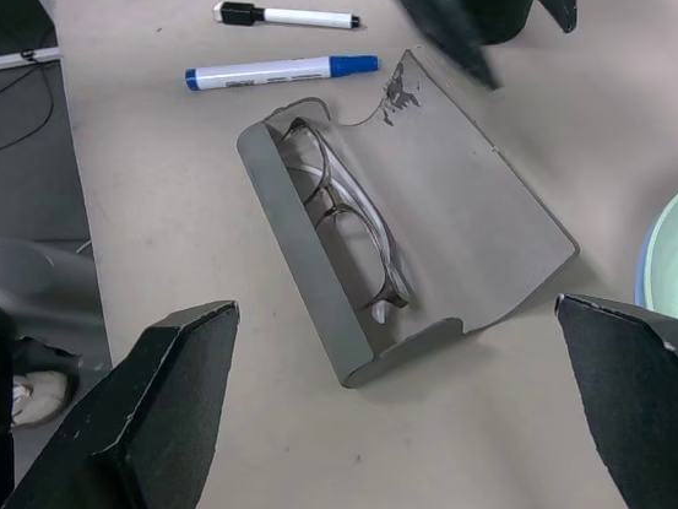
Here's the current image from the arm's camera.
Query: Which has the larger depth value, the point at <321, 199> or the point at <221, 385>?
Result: point at <321, 199>
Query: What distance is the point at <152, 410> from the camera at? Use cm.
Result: 6.5
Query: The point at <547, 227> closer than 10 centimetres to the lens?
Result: No.
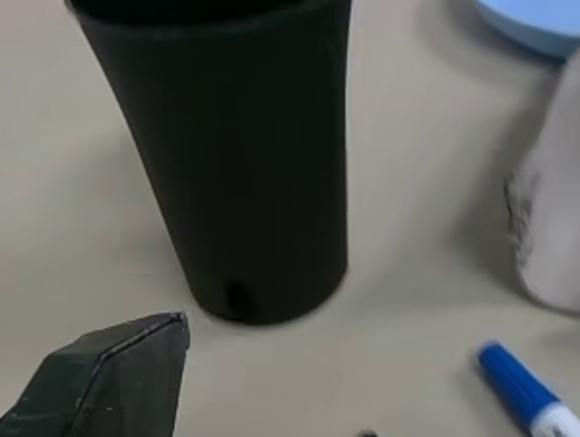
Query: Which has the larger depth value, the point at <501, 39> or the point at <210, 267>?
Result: point at <501, 39>
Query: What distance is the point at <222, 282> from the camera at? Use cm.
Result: 26.9
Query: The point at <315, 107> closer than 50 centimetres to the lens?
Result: Yes.
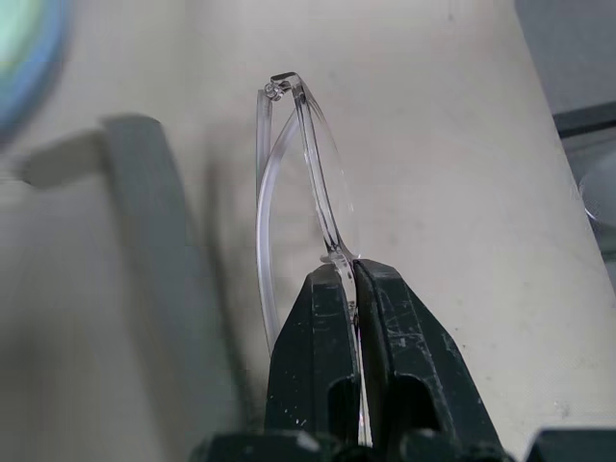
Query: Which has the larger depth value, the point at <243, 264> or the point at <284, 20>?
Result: point at <284, 20>
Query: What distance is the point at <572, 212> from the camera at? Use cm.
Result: 17.1
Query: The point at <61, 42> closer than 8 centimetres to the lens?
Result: No.
